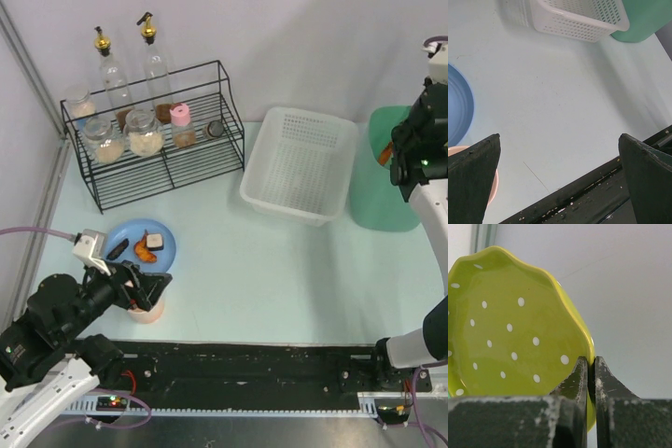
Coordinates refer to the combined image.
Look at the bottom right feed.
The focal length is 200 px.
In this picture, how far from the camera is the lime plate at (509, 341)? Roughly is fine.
8 inches.
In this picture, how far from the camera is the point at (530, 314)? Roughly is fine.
7 inches.
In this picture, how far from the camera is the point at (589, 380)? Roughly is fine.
4 inches.
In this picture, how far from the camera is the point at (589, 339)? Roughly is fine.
5 inches.
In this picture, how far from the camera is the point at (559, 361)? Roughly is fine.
7 inches.
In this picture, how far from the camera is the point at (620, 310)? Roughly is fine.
12 inches.
